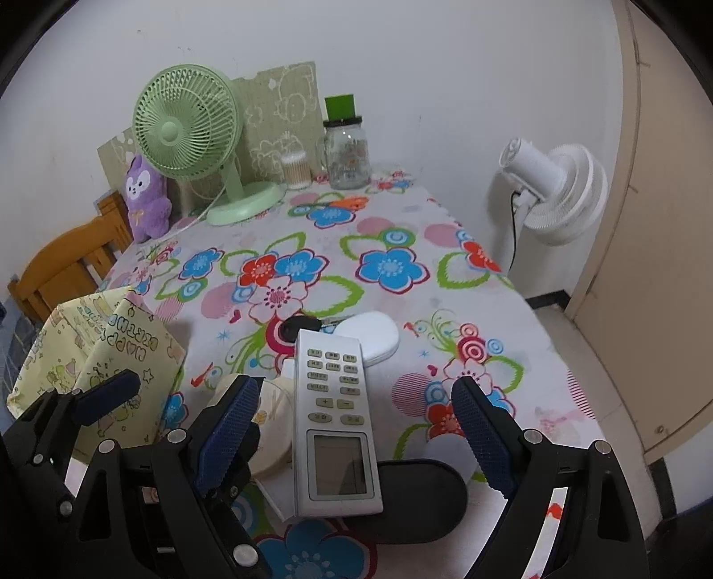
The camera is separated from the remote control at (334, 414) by 5.7 inches.
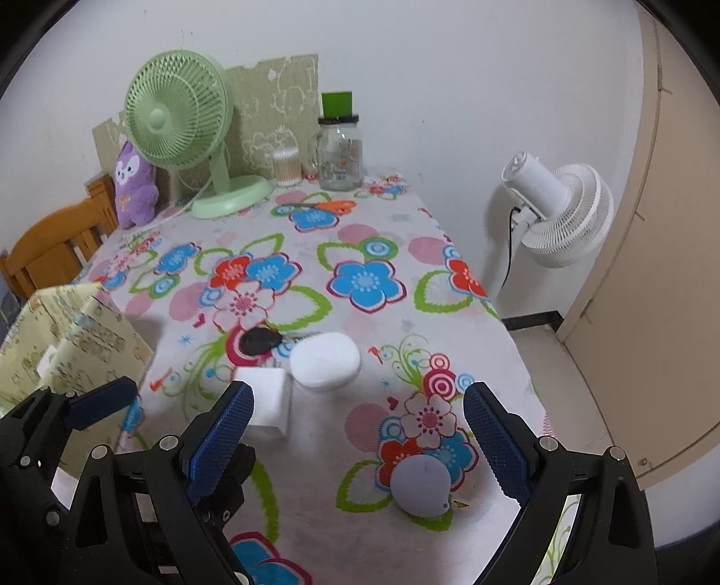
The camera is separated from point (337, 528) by 5.2 inches.
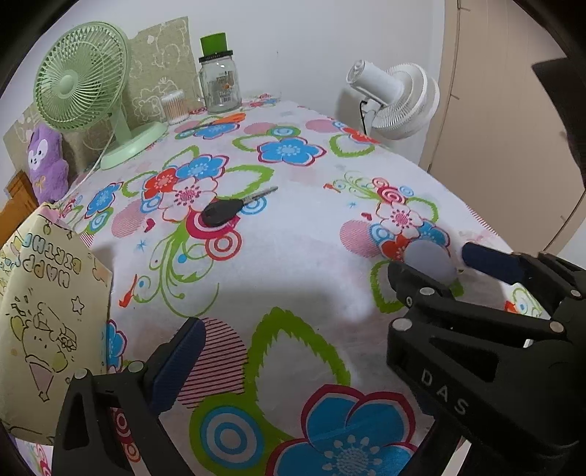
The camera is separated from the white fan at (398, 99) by 19.3 inches.
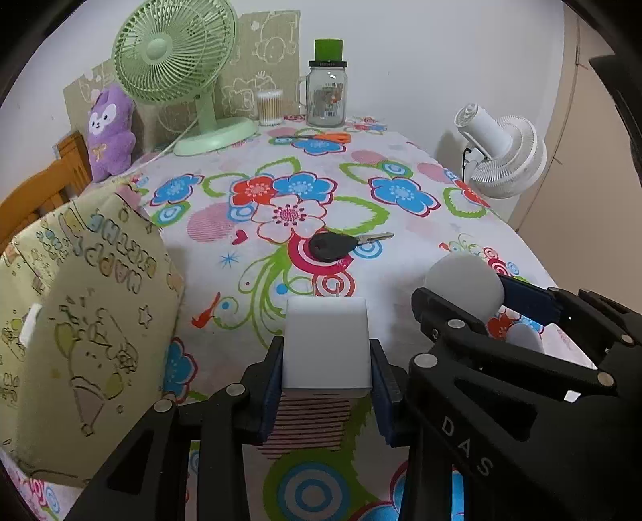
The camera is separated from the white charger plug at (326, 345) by 4.1 inches.
